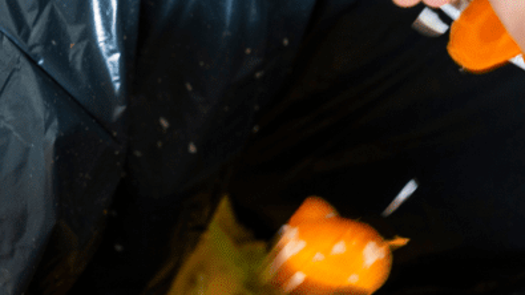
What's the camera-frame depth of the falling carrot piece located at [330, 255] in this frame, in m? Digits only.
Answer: 0.573
